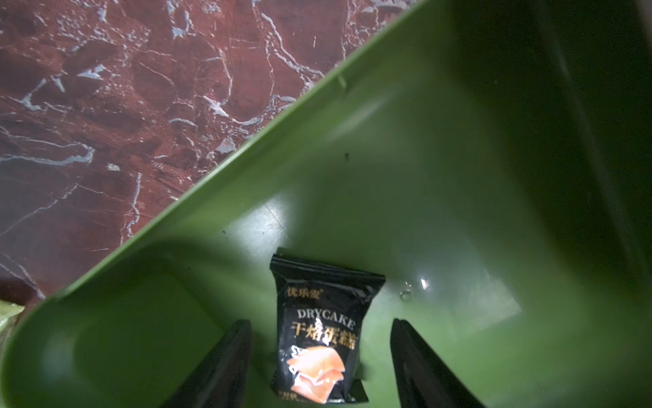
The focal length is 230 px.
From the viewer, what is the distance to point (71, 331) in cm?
7.5

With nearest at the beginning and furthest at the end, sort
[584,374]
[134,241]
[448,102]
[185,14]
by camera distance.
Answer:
[134,241]
[448,102]
[584,374]
[185,14]

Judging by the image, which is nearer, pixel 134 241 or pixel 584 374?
pixel 134 241

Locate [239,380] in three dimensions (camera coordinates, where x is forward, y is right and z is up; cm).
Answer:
(8.5, -3.0, -6.2)

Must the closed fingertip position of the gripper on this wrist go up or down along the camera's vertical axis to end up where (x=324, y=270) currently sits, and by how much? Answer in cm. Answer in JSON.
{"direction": "up", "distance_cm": 1.9}

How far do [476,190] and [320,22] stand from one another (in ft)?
0.49

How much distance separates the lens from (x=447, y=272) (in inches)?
4.51

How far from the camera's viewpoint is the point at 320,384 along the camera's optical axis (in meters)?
0.11

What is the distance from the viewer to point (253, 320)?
4.87 inches

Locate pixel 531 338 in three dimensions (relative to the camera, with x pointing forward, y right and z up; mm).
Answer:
(122, 113, -69)

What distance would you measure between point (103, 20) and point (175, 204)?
6.48 inches

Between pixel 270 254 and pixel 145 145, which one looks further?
pixel 145 145

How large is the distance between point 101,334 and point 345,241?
0.324ft

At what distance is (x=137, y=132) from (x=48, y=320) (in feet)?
0.41

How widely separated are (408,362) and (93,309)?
0.11 m

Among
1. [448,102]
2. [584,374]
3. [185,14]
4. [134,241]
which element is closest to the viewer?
[134,241]

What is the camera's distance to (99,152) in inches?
6.18

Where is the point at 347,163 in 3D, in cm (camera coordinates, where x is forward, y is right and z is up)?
(10.3, 1.2, 1.6)

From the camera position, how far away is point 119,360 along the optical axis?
3.21 inches

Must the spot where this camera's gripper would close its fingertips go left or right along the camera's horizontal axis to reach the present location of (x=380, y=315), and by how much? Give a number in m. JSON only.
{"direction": "right", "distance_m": 0.031}

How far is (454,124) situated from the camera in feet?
0.33

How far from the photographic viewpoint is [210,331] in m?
0.12

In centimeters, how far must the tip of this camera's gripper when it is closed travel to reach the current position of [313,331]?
1.6

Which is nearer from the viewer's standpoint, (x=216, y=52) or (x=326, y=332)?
(x=326, y=332)

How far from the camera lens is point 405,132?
100 mm

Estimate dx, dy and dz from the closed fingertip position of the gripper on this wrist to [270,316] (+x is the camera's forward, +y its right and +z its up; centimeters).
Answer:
(2.8, -2.7, -0.7)

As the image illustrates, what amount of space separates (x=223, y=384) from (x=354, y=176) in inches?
3.33
